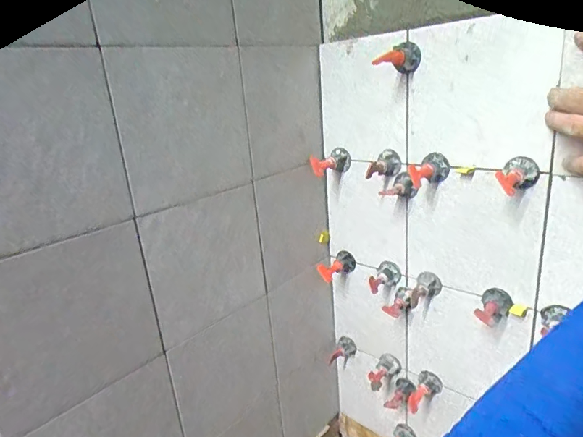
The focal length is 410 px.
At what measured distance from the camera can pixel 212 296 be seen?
46.3cm

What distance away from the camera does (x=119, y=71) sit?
0.344m

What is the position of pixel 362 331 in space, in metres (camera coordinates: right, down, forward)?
(0.110, 0.175, 0.636)

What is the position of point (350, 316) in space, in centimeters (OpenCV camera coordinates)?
(9.2, 15.4, 64.3)

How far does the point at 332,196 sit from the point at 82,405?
1.271 feet

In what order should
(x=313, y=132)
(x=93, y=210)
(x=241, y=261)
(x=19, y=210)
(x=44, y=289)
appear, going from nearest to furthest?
1. (x=19, y=210)
2. (x=44, y=289)
3. (x=93, y=210)
4. (x=241, y=261)
5. (x=313, y=132)

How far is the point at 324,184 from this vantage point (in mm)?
584

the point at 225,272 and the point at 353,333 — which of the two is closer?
the point at 225,272

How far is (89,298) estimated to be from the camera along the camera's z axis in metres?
0.367

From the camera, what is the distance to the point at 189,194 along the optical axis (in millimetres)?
423

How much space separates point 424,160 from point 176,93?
28.1 cm

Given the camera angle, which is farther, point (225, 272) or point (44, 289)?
point (225, 272)

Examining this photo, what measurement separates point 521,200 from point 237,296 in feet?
1.080

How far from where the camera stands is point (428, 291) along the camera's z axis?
0.515m

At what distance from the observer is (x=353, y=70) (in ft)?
1.667

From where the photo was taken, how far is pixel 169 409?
43.9cm

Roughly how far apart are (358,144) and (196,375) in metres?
0.346

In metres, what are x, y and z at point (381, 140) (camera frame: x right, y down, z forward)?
(0.112, -0.097, 0.509)

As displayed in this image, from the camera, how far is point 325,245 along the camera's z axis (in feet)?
2.006

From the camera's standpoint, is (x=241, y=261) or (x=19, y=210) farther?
(x=241, y=261)

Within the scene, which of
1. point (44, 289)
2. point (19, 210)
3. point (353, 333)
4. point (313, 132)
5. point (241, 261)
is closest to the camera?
point (19, 210)

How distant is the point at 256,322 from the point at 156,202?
21.8 cm

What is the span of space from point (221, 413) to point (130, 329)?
7.39 inches
